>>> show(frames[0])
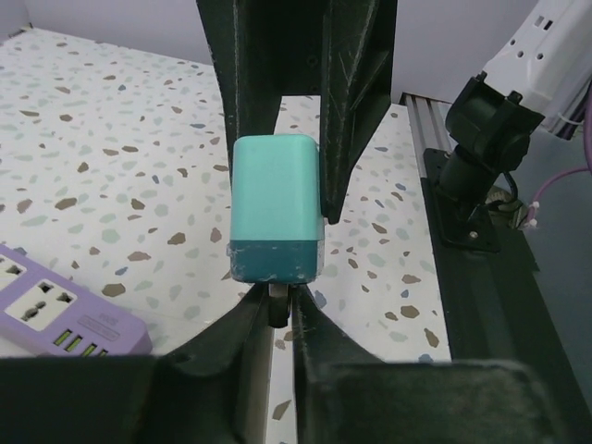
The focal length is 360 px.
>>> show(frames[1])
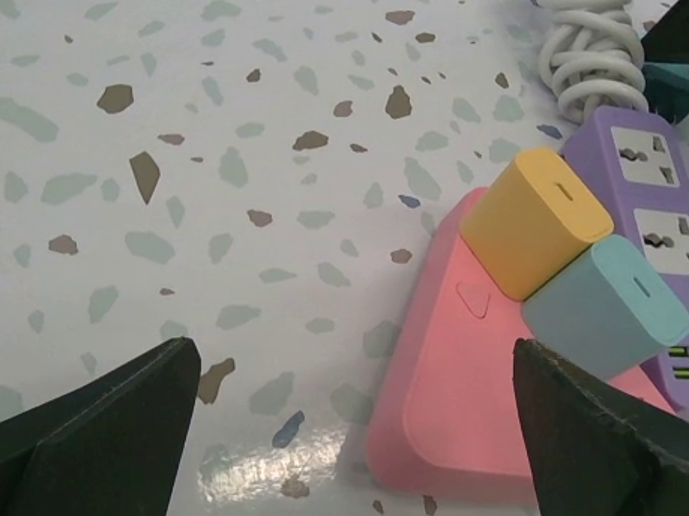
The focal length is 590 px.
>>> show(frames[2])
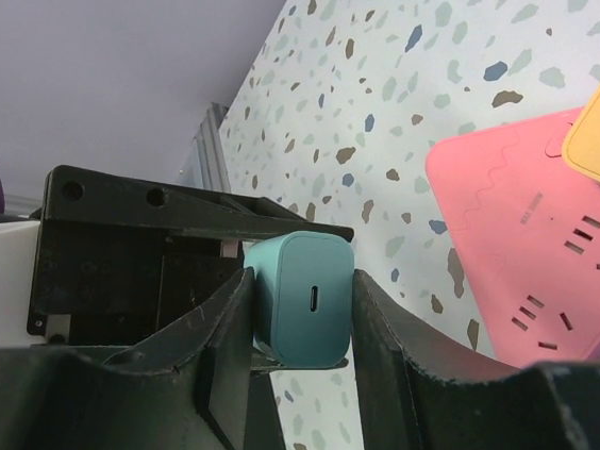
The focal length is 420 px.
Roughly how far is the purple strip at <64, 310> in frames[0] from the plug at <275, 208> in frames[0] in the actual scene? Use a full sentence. The Euclidean distance from the purple strip at <64, 310> in frames[0] to the plug at <275, 208> in frames[0] measures 240 millimeters.
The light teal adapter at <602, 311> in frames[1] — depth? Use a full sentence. The distance between the lens and the light teal adapter at <602, 311> in frames[1] is 192 millimeters.
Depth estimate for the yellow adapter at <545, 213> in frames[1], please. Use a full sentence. From where the picture was taken, the yellow adapter at <545, 213> in frames[1] is about 198 millimeters away.
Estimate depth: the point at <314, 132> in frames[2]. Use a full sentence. From the lens, the point at <314, 132> in frames[2] is about 423 millimeters away.
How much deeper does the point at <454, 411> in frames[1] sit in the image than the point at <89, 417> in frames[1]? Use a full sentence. Taking the point at <89, 417> in frames[1] as the reference, the point at <454, 411> in frames[1] is farther away by 94 millimeters.
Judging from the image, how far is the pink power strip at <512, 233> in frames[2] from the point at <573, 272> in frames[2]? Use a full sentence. Taking depth into account, the pink power strip at <512, 233> in frames[2] and the point at <573, 272> in frames[2] are 31 millimeters apart.
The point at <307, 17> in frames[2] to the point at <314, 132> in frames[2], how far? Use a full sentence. Going straight from the point at <307, 17> in frames[2] to the point at <314, 132> in frames[2] covers 151 millimeters.
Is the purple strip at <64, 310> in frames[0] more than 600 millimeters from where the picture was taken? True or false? false
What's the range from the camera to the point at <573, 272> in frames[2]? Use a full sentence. The distance between the lens and the point at <573, 272> in frames[2] is 172 millimeters.
